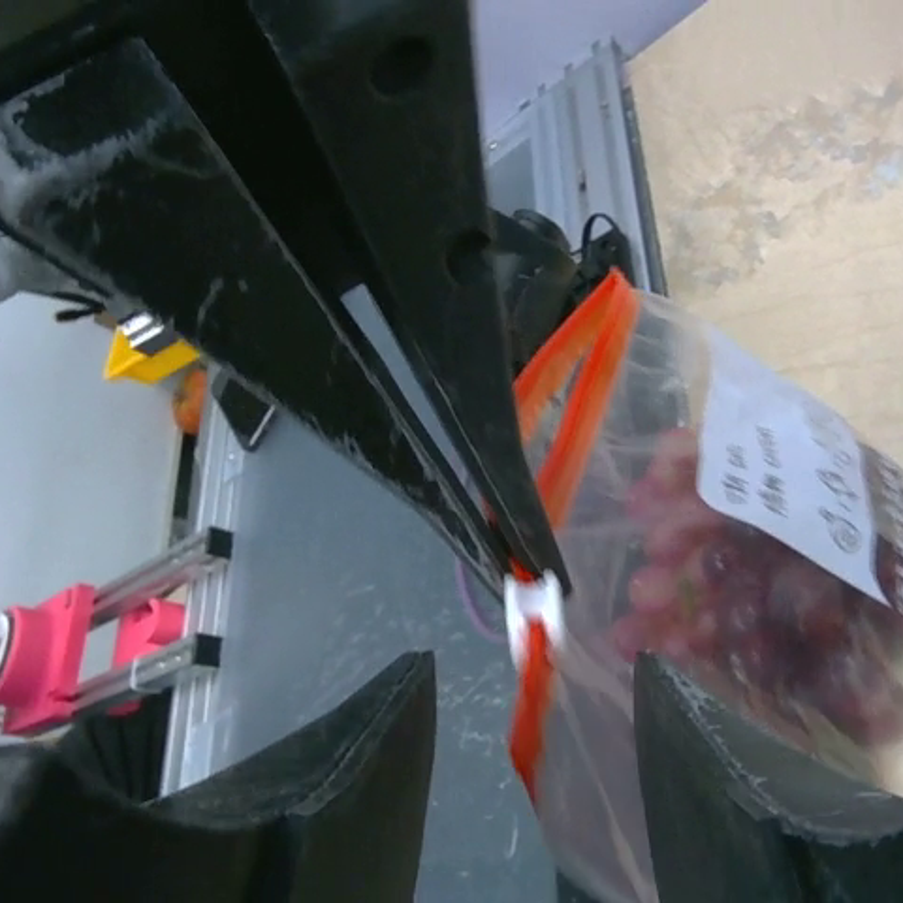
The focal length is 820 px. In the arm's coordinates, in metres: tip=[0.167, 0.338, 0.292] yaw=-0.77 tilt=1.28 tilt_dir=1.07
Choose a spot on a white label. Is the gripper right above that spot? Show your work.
White label: pixel (781, 480)
Where the gripper would land: (531, 662)
Gap right in the image ~ 0.014 m
Gap up in the image ~ 0.061 m
Image right, in the arm's axes = (cos(yaw), sin(yaw)) = (cos(-0.77), sin(-0.77)) = (0.718, -0.696)
Image up, in the arm's axes = (-sin(yaw), cos(yaw)) = (0.696, 0.718)
Move = gap right * image right + gap up * image up = 0.014 * (0.718, -0.696) + 0.061 * (0.696, 0.718) = (0.053, 0.034) m
Goal = tip + move = (0.167, 0.338) + (0.053, 0.034) = (0.220, 0.372) m
Length of the move = sqrt(0.053**2 + 0.034**2) = 0.063 m
Lined up (within 0.02 m)? 0.063 >= 0.02, so no
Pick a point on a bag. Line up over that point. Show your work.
Bag: pixel (666, 465)
Where the gripper would land: (531, 662)
Gap right in the image ~ -0.002 m
Gap up in the image ~ 0.059 m
Image right, in the arm's axes = (cos(yaw), sin(yaw)) = (cos(-0.77), sin(-0.77)) = (0.718, -0.696)
Image up, in the arm's axes = (-sin(yaw), cos(yaw)) = (0.696, 0.718)
Move = gap right * image right + gap up * image up = -0.002 * (0.718, -0.696) + 0.059 * (0.696, 0.718) = (0.040, 0.044) m
Goal = tip + move = (0.167, 0.338) + (0.040, 0.044) = (0.207, 0.382) m
Length of the move = sqrt(0.040**2 + 0.044**2) = 0.059 m
Already lined up (within 0.02 m)? 0.059 >= 0.02, so no
